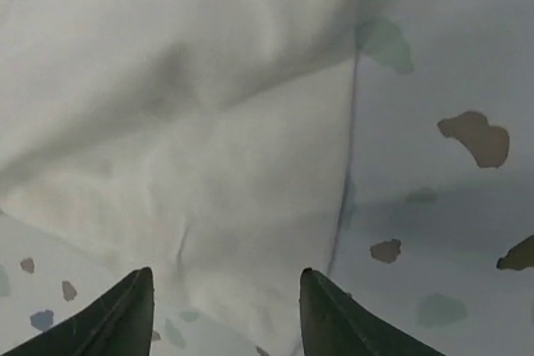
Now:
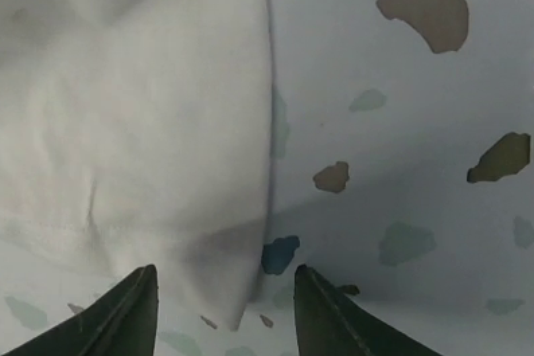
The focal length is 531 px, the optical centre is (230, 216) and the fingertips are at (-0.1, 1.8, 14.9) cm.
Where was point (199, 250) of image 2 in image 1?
[265, 293]
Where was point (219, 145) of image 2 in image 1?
[296, 213]
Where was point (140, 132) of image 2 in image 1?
[232, 194]
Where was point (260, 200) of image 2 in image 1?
[323, 260]
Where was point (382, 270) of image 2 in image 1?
[419, 329]
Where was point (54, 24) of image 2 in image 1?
[178, 107]
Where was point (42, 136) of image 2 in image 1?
[149, 187]
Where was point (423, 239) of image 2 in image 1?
[456, 309]
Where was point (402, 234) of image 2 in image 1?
[439, 303]
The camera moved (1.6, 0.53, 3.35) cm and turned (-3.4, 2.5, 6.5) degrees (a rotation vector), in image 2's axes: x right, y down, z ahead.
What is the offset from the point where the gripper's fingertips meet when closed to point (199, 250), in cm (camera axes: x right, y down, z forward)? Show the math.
In image 1: (265, 293)
Lens distortion: small
With the camera's turn undone = (265, 293) rotated by (3.4, -2.5, -6.5) degrees = (248, 258)
Parallax in x = 248 - 199 = 49 px
Pixels from centre = 248 - 230 = 18 px
Depth = (focal length · move right - pixels from centre · move ahead) / parallax = (531 · 1.6 - 18 · 3.35) / 49 = (849.6 - 60.3) / 49 = 789.3 / 49 = 16.1 cm
Right of the camera = (x - centre x) · depth / focal length = (199 - 230) · 16.1 / 531 = -0.9 cm
Down from the camera = (y - centre y) · depth / focal length = (250 - 216) · 16.1 / 531 = 1.0 cm
From the fingertips = (right, down, depth) - fingertips = (-0.9, 1.0, 16.1) - (-0.1, 1.8, 14.9) = (-0.8, -0.8, 1.2) cm
Would closing now pinch that exact spot? maybe
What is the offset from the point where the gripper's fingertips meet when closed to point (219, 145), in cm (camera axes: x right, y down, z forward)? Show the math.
In image 1: (296, 213)
Lens distortion: small
With the camera's turn undone = (296, 213) rotated by (3.4, -2.5, -6.5) degrees = (270, 175)
Parallax in x = 270 - 219 = 51 px
Pixels from centre = 270 - 230 = 40 px
Depth = (focal length · move right - pixels from centre · move ahead) / parallax = (531 · 1.6 - 40 · 3.35) / 51 = (849.6 - 134) / 51 = 715.6 / 51 = 14.0 cm
Right of the camera = (x - centre x) · depth / focal length = (219 - 230) · 14.0 / 531 = -0.3 cm
Down from the camera = (y - centre y) · depth / focal length = (145 - 216) · 14.0 / 531 = -1.9 cm
From the fingertips = (right, down, depth) - fingertips = (-0.3, -1.9, 14.0) - (-0.1, 1.8, 14.9) = (-0.2, -3.7, -0.9) cm
Would closing now pinch that exact spot? no
